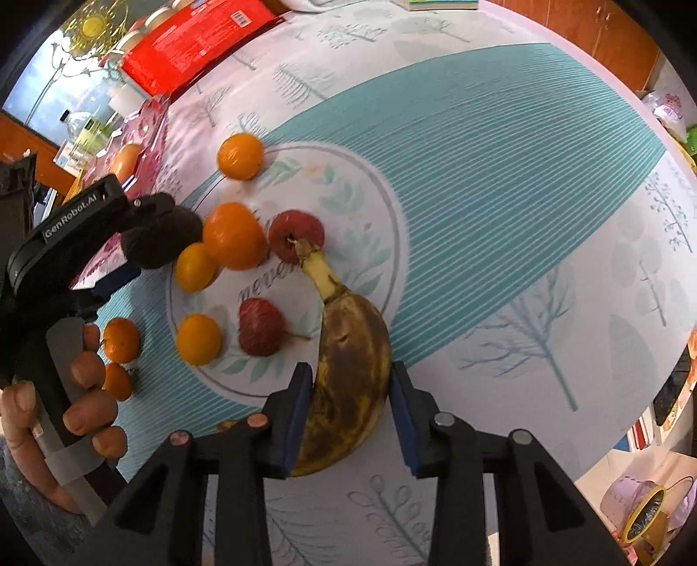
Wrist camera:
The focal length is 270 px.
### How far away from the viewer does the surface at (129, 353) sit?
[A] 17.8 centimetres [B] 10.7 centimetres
A

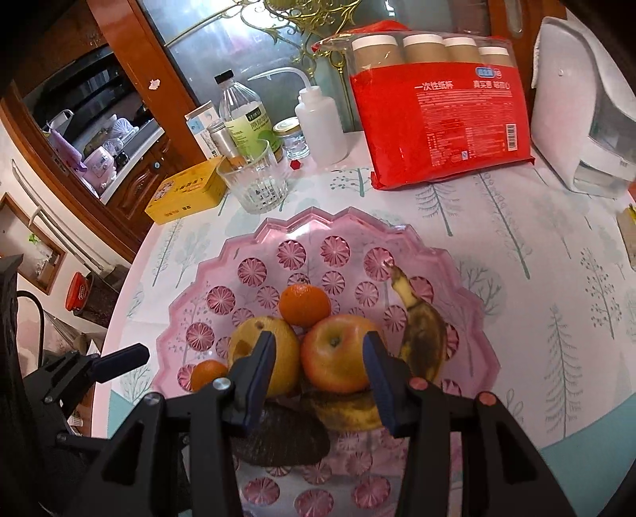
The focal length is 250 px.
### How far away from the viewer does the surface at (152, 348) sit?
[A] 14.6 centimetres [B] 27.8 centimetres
B

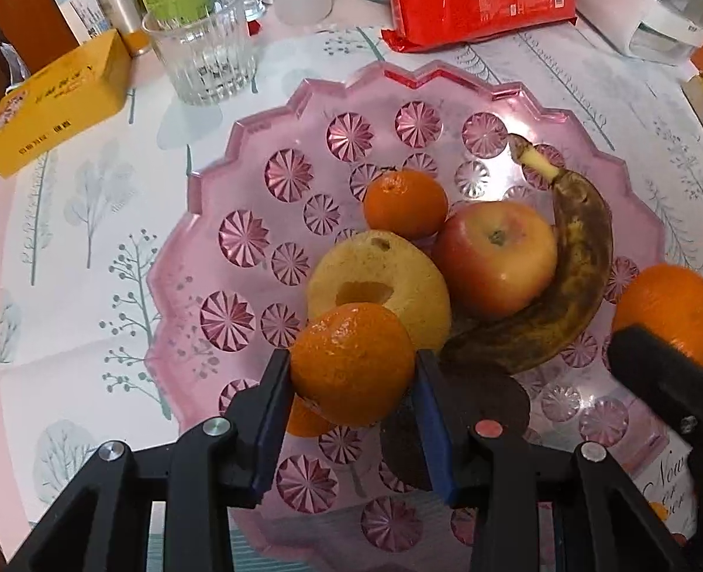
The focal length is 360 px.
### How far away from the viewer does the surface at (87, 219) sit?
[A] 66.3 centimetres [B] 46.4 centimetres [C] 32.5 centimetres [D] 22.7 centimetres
D

